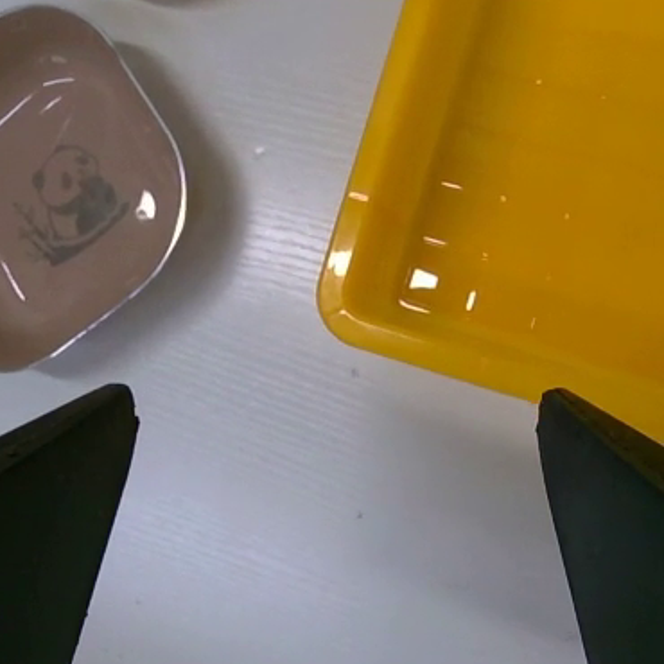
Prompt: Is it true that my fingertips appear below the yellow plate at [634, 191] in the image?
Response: Yes.

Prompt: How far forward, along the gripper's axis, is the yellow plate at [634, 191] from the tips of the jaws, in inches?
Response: Around 5.5 inches to go.

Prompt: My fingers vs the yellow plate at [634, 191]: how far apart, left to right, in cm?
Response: Something like 11.5 centimetres right.

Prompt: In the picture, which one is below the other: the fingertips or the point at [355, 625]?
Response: In the picture, the point at [355, 625] is below the fingertips.

